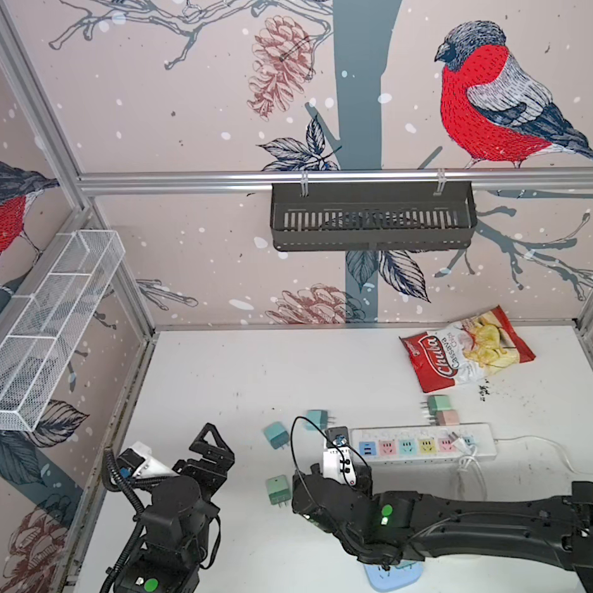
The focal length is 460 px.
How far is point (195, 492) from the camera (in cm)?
56.7
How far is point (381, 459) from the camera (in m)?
0.954
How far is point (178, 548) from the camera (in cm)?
55.7
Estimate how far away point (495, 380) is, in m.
1.115
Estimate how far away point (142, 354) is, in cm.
125.5
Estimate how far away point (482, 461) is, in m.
0.943
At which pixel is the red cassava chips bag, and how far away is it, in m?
(470, 349), 1.105 m
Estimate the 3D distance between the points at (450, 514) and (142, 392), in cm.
84.7
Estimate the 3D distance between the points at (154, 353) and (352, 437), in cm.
58.3
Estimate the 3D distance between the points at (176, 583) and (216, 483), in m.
0.162
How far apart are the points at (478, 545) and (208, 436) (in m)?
0.433
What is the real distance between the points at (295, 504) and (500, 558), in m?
0.257
